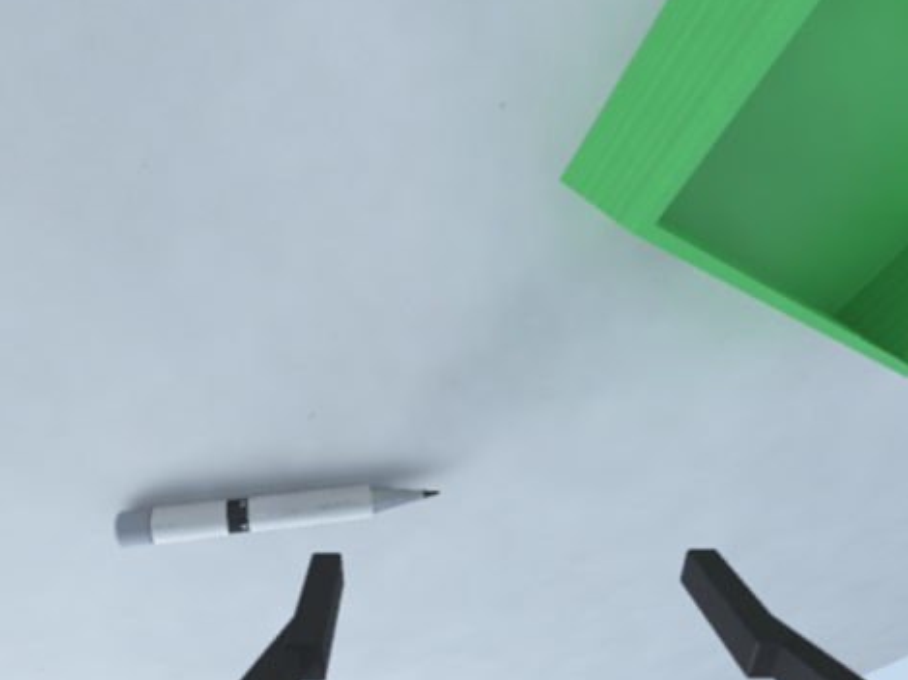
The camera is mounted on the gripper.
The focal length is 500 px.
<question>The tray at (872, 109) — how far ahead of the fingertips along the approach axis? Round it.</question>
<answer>Close to 1 inch.</answer>
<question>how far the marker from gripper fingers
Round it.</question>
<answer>Distance is 3 inches.</answer>
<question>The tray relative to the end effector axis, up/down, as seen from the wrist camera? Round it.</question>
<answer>Just 5 inches up.</answer>
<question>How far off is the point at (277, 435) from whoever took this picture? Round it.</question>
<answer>I'd estimate 6 inches.</answer>
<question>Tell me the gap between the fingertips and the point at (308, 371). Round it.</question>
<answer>roughly 3 inches</answer>
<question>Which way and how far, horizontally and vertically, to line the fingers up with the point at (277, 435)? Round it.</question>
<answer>That's 3 inches to the left and 1 inch up.</answer>
